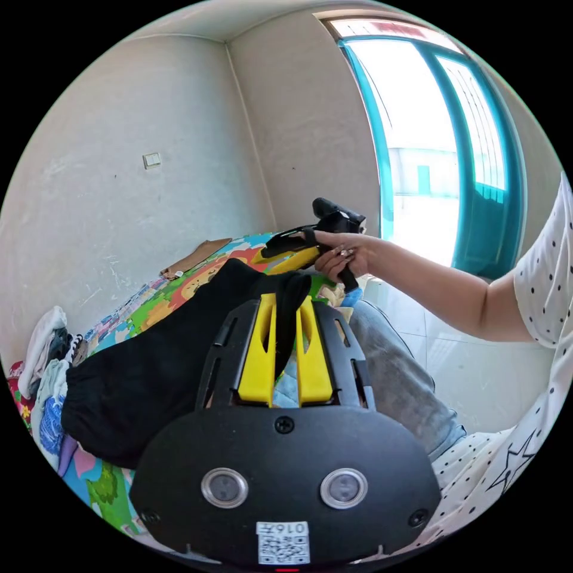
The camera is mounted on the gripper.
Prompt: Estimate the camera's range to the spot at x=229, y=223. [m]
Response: 1.557 metres.

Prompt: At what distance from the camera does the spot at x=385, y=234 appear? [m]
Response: 1.674 metres.

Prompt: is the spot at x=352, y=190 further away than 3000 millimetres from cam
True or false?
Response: False.

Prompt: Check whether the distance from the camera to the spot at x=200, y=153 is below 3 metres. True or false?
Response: True.

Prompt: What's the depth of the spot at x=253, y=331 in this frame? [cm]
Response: 8.8 centimetres.

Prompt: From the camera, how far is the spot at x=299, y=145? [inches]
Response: 54.1 inches.

